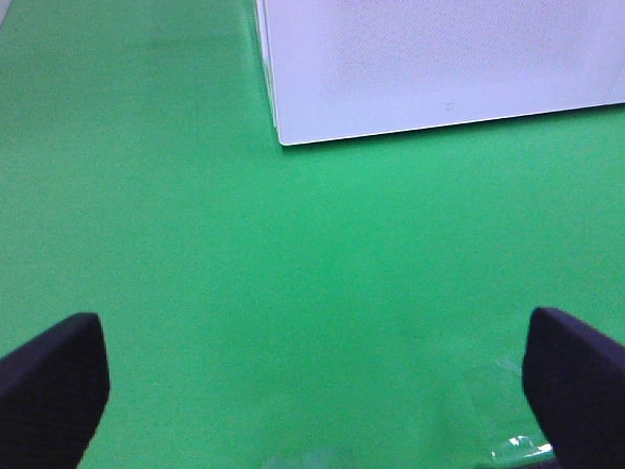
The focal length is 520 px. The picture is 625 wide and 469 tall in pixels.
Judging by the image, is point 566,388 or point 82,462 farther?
point 82,462

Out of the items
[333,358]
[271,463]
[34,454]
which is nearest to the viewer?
[34,454]

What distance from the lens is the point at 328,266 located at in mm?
448

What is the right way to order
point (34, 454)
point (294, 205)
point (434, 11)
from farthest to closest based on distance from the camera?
point (294, 205) → point (434, 11) → point (34, 454)

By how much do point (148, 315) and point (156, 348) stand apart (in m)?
0.03

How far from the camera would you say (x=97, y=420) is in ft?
0.39

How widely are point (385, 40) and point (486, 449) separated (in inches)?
13.06

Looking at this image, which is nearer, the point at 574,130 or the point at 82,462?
the point at 82,462

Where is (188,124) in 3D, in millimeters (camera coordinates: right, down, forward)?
(-139, -123, 585)

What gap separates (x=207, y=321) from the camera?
0.42 metres

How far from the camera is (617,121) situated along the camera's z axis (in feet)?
1.82

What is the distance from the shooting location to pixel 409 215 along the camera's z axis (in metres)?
0.48

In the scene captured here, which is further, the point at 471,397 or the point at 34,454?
the point at 471,397

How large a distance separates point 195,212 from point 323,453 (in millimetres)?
250

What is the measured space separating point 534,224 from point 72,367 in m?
0.44

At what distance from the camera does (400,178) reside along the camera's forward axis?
1.685 ft

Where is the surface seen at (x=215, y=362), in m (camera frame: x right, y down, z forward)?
(-0.072, 0.094, 0.396)

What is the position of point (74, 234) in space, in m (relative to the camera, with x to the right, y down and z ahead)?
(-0.217, 0.000, 0.486)

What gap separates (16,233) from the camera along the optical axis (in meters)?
0.49

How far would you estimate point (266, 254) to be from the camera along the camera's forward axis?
0.46 metres

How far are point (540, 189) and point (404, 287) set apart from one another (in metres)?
0.18

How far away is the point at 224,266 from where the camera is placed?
0.45 m

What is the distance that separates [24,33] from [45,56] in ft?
0.27
